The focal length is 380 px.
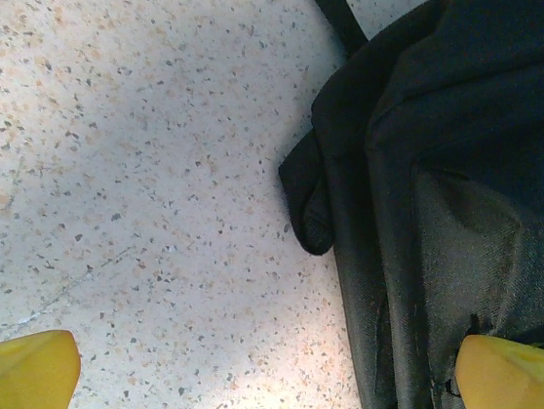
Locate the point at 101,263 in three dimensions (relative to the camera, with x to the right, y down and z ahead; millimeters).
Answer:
(-81, 28, 177)

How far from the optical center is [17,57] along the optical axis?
16.1 cm

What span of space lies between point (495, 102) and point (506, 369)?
0.175 metres

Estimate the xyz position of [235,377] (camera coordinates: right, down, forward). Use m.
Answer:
(-0.020, 0.096, 0.208)

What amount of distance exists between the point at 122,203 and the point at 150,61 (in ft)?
0.235

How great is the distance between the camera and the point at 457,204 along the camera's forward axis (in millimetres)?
194

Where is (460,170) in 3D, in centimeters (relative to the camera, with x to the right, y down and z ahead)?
(9.6, -1.7, 19.5)

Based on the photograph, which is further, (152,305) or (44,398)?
(152,305)

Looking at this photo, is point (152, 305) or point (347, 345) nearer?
point (152, 305)

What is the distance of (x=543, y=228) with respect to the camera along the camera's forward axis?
7.01 inches

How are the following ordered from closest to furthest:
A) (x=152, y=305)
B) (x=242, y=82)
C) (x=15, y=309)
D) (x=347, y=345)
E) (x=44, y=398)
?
(x=44, y=398), (x=15, y=309), (x=152, y=305), (x=242, y=82), (x=347, y=345)

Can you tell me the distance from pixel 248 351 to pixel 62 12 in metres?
0.194

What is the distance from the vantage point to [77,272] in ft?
0.563

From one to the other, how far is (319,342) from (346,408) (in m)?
0.053

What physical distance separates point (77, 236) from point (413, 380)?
0.195m

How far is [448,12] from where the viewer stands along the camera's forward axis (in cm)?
18.4

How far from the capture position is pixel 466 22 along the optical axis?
0.619ft

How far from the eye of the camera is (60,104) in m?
0.169

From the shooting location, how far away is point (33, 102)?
0.164 metres

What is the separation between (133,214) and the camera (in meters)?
0.183

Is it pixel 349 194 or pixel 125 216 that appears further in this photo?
pixel 349 194

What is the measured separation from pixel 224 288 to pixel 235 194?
0.052 meters

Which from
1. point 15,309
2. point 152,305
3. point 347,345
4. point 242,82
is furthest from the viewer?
point 347,345
